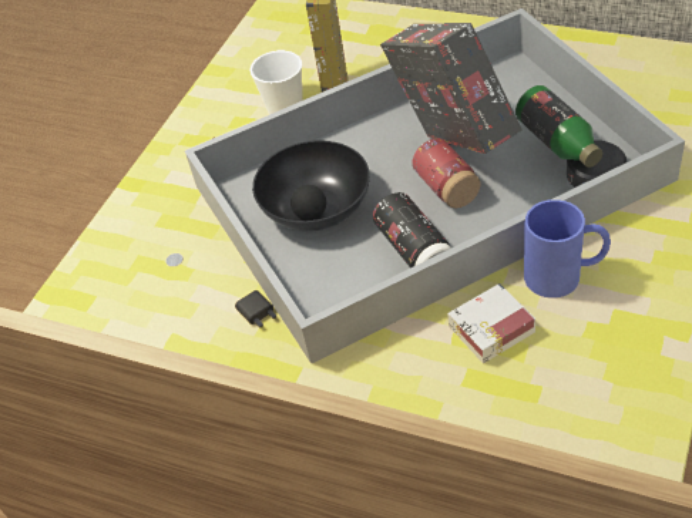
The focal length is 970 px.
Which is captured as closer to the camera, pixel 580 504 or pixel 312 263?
pixel 580 504

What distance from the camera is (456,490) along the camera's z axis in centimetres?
85.6

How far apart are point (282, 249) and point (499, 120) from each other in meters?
0.355

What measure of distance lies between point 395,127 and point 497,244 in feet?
1.133

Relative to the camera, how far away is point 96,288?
138.8 centimetres

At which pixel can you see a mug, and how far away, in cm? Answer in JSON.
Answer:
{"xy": [557, 259], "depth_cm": 121.4}

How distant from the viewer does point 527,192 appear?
140.4 cm

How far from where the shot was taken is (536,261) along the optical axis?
1.232 m

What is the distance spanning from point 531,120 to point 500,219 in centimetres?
15.4

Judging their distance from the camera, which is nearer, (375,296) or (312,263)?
(375,296)

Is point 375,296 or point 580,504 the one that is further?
point 375,296

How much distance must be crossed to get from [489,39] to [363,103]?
237 mm

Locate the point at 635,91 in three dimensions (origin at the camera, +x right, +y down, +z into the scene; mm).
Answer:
(461, -266, 1528)

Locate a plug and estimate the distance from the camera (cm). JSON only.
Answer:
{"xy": [255, 308], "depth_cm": 130.2}

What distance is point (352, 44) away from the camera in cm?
170.4

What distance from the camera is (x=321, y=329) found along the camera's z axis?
47.75 inches

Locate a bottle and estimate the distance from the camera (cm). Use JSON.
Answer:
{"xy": [557, 125], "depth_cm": 135.6}

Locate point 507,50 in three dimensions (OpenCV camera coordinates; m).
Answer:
(0.270, -0.348, 1.618)

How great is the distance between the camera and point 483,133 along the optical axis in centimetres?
128.9

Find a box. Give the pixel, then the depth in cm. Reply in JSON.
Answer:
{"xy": [452, 84], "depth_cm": 126.3}

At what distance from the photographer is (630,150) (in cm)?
143.7
